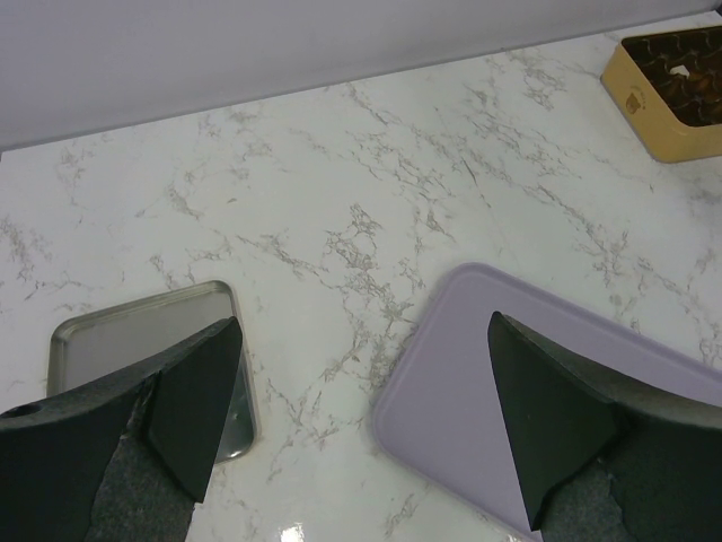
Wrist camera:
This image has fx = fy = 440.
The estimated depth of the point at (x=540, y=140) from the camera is 22.8 inches.
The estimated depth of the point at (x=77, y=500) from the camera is 2.6 inches.
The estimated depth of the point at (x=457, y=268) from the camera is 18.8 inches.
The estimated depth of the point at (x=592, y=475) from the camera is 3.2 inches.
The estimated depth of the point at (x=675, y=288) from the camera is 18.5 inches.
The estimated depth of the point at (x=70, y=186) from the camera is 21.8 inches.
